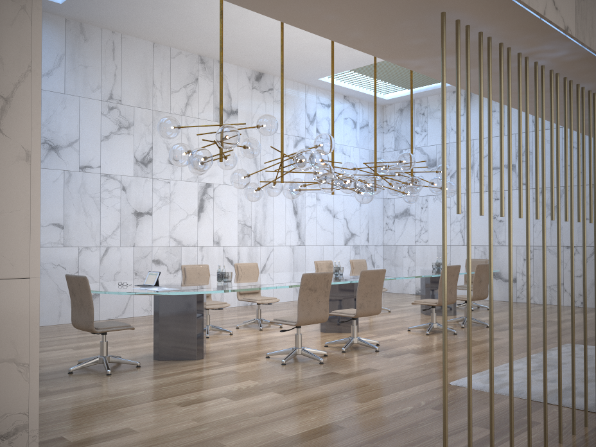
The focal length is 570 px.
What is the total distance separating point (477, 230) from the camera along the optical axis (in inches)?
527

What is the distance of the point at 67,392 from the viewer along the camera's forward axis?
4985 mm

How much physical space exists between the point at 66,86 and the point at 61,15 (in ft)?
3.70

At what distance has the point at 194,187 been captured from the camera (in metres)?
11.0

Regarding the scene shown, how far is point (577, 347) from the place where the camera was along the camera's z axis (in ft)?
23.4

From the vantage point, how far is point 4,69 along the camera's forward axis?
1114 mm

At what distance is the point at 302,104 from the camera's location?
13.2 meters

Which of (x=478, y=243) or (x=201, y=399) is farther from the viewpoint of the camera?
(x=478, y=243)

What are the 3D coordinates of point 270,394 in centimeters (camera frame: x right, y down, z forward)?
(-24, 149, 493)

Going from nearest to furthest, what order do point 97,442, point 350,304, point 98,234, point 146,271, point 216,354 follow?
point 97,442
point 216,354
point 350,304
point 98,234
point 146,271

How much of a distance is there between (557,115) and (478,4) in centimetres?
134

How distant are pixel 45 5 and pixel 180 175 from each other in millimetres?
3581

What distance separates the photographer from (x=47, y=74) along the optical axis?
29.8 feet

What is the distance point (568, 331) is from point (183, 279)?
18.8 ft

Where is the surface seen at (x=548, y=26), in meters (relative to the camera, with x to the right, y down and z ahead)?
(1.36, -1.07, 3.14)

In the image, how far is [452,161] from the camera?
13.9 meters

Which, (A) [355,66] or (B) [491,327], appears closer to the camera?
(B) [491,327]

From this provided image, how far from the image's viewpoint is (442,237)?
110 inches

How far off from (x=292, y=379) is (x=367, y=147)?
10.2 metres

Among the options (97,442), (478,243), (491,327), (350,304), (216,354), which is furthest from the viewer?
(478,243)

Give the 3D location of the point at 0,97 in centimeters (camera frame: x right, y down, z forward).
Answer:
(-58, -25, 111)

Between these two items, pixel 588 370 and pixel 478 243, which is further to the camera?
pixel 478 243

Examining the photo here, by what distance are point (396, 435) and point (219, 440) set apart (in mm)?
1210
